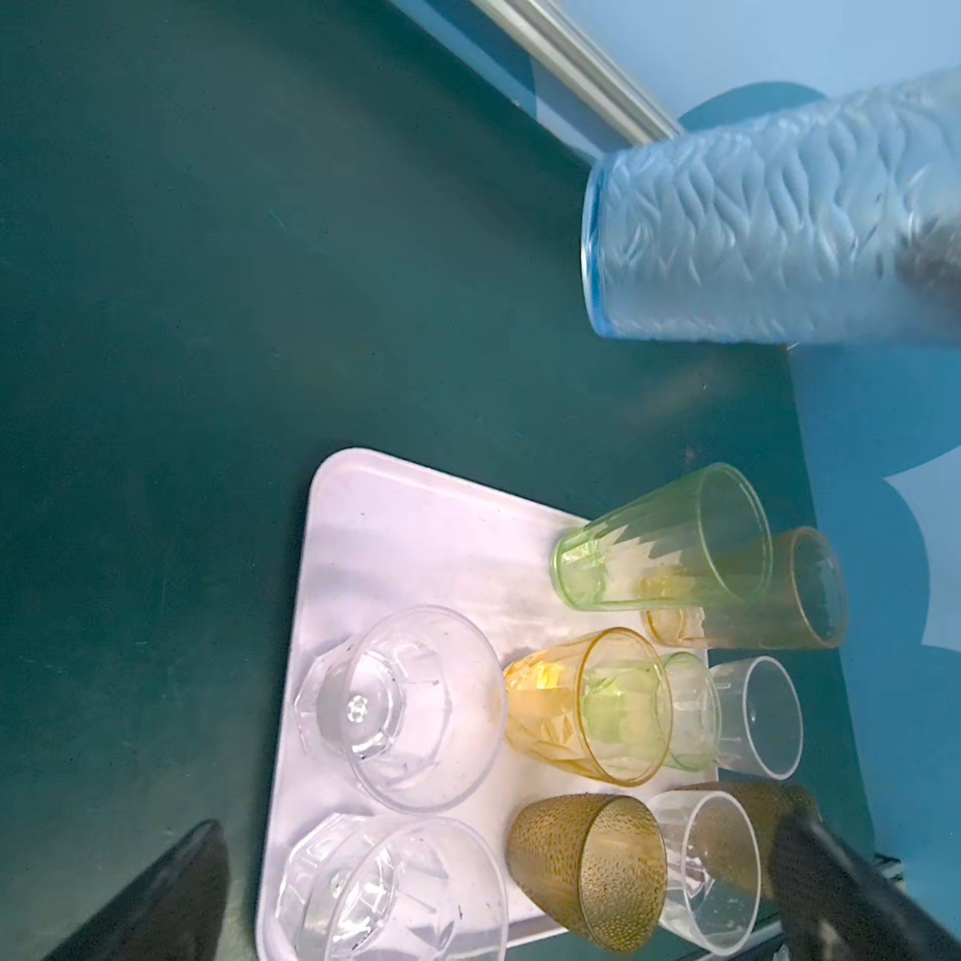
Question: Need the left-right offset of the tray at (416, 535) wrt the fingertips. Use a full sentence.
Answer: The left/right displacement of the tray at (416, 535) relative to the tool tip is 2.0 inches to the left.

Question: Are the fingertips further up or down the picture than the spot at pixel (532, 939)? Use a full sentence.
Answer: The fingertips are further up in the picture.

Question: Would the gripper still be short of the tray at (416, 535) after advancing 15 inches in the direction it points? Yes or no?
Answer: no

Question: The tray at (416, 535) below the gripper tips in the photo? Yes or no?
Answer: No.

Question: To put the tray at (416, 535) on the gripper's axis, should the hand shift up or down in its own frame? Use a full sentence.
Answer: In gripper coordinates, pointing straight at the tray at (416, 535) requires the gripper to move down.

